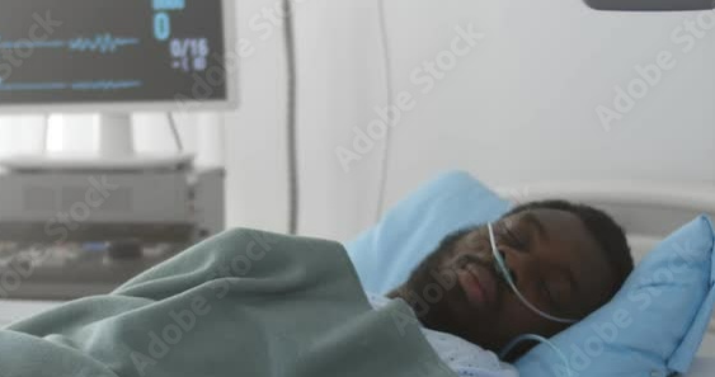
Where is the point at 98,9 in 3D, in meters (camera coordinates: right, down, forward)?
(-0.46, -0.32, 2.51)

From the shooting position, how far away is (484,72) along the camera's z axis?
2536mm

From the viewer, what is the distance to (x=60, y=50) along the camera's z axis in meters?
2.52

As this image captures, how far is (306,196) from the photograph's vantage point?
2889mm

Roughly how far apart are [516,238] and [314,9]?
3.59ft

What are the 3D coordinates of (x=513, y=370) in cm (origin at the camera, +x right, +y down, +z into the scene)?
(20, 23, 178)

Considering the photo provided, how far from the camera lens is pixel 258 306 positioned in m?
1.69

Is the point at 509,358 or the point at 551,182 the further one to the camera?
the point at 551,182

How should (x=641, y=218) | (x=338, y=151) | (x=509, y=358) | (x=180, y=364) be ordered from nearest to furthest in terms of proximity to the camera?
(x=180, y=364) → (x=509, y=358) → (x=641, y=218) → (x=338, y=151)

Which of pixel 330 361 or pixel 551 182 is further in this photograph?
pixel 551 182

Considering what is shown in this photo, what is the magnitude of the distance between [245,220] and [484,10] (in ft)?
2.58

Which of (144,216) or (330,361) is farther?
(144,216)

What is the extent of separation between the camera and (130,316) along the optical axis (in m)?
1.58

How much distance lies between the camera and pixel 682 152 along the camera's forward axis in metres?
2.27

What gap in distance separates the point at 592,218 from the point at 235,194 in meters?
1.25

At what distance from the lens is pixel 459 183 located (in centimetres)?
220

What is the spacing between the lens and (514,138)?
2.51 metres

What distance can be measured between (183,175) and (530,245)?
0.80 metres

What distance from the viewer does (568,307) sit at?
1.85 metres

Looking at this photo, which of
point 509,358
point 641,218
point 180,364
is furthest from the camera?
point 641,218

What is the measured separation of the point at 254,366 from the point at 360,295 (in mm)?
213

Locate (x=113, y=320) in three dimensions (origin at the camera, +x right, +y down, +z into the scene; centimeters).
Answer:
(-28, 15, 158)

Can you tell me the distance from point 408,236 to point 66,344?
0.75m
